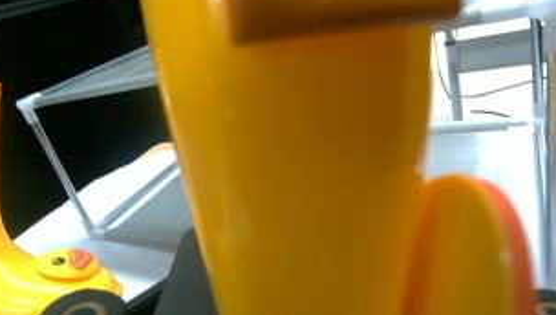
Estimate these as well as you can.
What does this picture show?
It shows a close-up of a big yellow-orange object with a yellow toy-like duck face off to the left and pale framed structures behind.
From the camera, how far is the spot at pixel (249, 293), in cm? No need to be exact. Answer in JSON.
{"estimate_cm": 6}
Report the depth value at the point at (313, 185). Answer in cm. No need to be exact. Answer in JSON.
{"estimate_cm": 6}
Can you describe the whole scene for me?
A large, smooth yellow-orange object fills the middle of the view, very close to the camera, with a rounded yellow and orange-red piece beside it on the right. At the lower left is a yellow duck face with an orange-red beak. Behind them are pale frames with light rods or tubes, a dark area at the upper left and a bright white area on the right.
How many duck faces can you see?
There is one duck face in view.
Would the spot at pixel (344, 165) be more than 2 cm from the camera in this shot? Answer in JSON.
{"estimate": true}
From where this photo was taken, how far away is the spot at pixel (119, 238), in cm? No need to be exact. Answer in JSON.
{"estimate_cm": 47}
